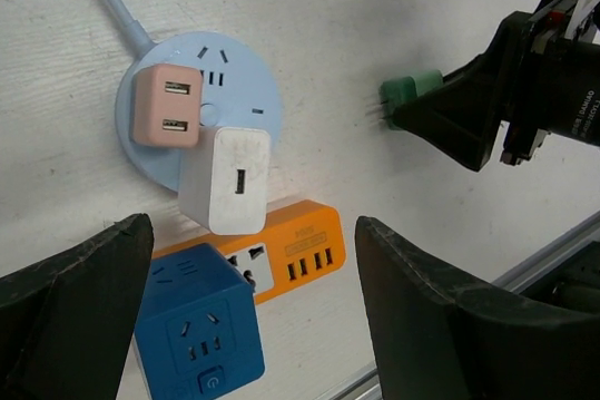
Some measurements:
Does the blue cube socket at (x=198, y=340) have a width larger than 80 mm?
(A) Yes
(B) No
B
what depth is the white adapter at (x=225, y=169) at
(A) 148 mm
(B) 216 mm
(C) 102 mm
B
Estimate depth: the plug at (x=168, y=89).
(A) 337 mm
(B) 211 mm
B
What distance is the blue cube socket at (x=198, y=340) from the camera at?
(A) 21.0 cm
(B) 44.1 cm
A
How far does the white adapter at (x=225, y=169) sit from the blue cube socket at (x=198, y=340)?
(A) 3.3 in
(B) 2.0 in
A
